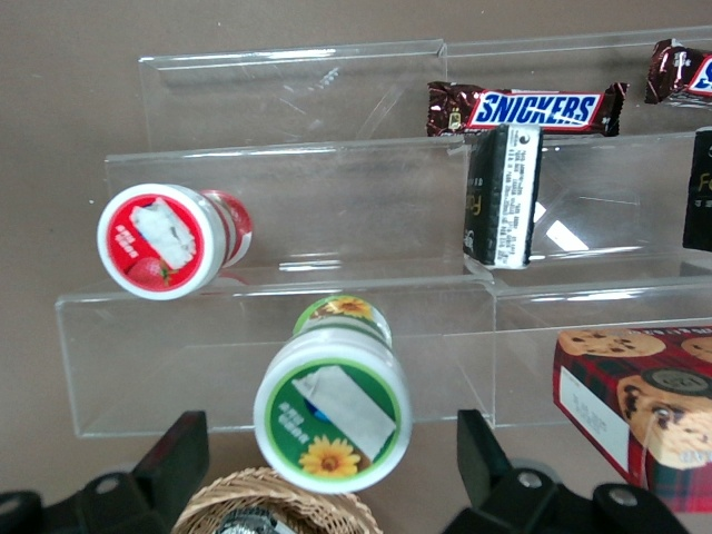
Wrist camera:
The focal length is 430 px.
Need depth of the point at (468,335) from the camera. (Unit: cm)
About 23.0 centimetres.
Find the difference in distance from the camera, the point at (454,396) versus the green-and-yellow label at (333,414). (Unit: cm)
Something like 9.2 centimetres.
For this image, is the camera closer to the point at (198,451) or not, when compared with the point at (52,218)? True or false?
True
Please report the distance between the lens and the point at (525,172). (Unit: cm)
Roughly 22.2 centimetres.
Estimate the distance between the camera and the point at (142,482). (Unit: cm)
Its depth is about 10.5 centimetres.
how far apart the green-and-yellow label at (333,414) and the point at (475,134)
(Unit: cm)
Just about 24.8 centimetres.
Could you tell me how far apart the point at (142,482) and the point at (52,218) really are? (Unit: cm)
Straight line: 34.8 centimetres.
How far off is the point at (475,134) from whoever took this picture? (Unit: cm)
It's 31.8 centimetres away.
